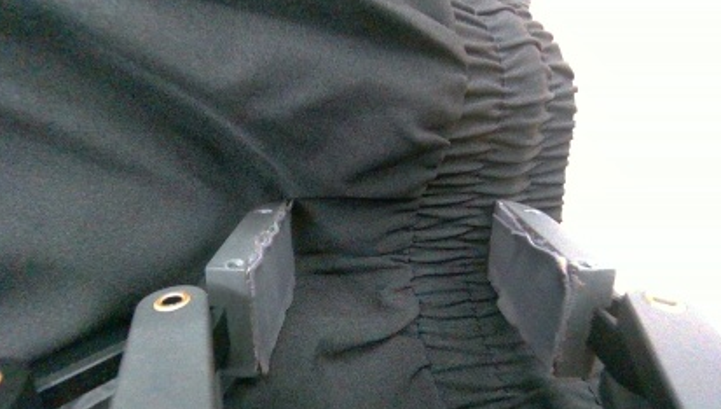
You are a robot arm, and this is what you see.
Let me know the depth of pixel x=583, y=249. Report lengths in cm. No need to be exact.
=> around 8 cm
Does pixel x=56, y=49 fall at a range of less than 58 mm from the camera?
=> no
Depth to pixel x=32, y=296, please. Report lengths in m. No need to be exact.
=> around 0.09 m
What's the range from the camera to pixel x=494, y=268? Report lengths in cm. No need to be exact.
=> around 10 cm
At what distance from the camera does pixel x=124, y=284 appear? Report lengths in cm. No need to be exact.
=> around 9 cm
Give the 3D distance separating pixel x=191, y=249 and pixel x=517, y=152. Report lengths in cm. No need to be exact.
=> around 10 cm
